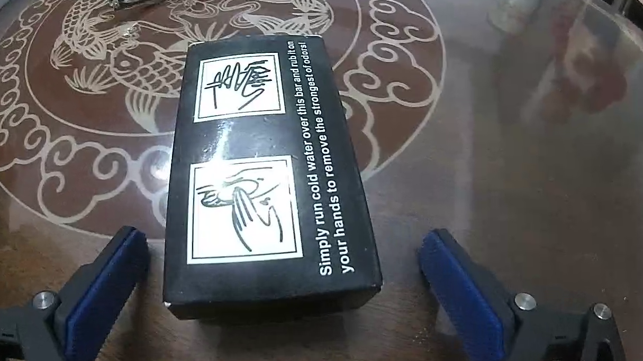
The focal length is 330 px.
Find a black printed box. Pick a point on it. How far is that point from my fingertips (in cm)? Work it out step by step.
Where the fingertips would meet: at (282, 227), depth ≈ 12.9 cm
Black printed box: at (271, 176), depth ≈ 9.7 cm
Forward = object depth − fingertip depth = 9.7 − 12.9 = -3.2 cm
Right of the fingertips ≈ -0.3 cm
Down from the fingertips ≈ -2.5 cm
Straight-line distance = √(forward² + right² + down²) = √((-3.2)² + (-0.3)² + (-2.5)²) = 4.1 cm
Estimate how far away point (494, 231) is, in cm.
11.1
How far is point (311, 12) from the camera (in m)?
0.196
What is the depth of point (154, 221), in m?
0.117
